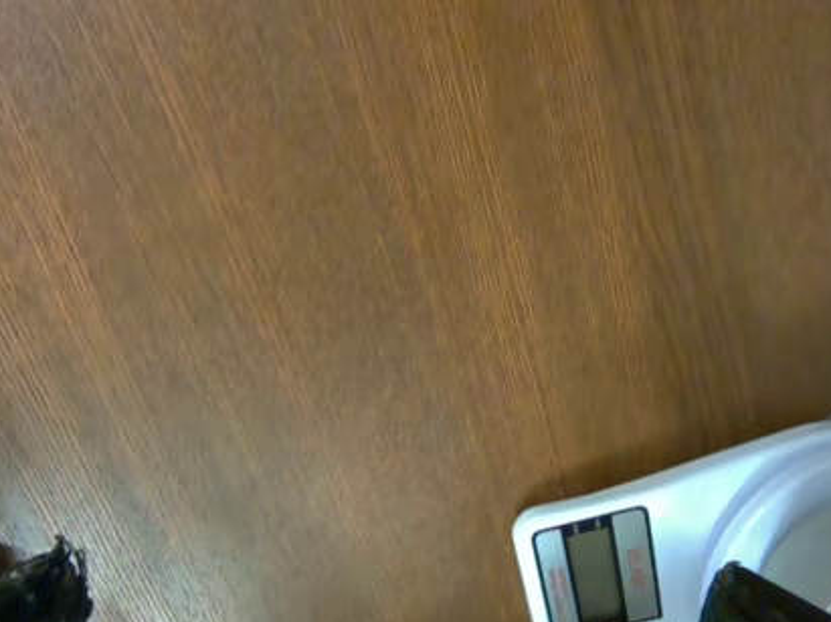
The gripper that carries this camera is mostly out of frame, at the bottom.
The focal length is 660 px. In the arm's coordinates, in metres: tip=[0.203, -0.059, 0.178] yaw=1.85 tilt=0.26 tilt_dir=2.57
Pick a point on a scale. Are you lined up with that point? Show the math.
Scale: at (627, 546)
Going straight down, the gripper lands at: (314, 318)
Offset right in the picture ≈ 0.143 m
Offset up in the picture ≈ -0.111 m
Picture right, in the arm's axes = (cos(yaw), sin(yaw)) = (cos(1.85), sin(1.85)) = (-0.276, 0.961)
Picture up, in the arm's axes = (-sin(yaw), cos(yaw)) = (-0.961, -0.276)
Move = offset right · picture right + offset up · picture up = 0.143 · (-0.276, 0.961) + (-0.111) · (-0.961, -0.276) = (0.067, 0.168) m
Goal = tip + move = (0.203, -0.059) + (0.067, 0.168) = (0.270, 0.109) m
Distance to move = √(0.067² + 0.168²) = 0.181 m
Lined up (within 0.02 m)? 0.181 ≥ 0.02, so no
